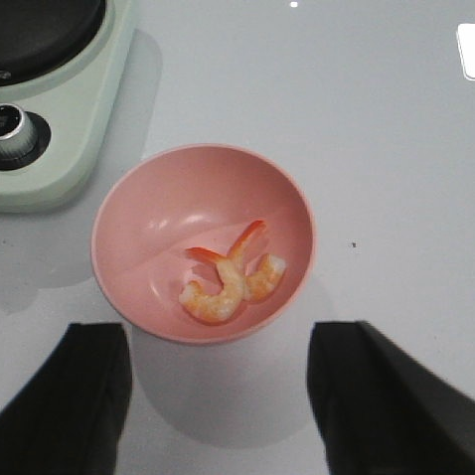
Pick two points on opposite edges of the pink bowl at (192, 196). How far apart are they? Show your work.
Physical size ≈ 13.3 cm
Edge pixels: (91, 243), (315, 243)
Apparent size = 315 − 91 = 224 px
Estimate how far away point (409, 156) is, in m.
0.386
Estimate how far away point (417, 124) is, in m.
0.401
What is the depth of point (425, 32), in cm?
45.2
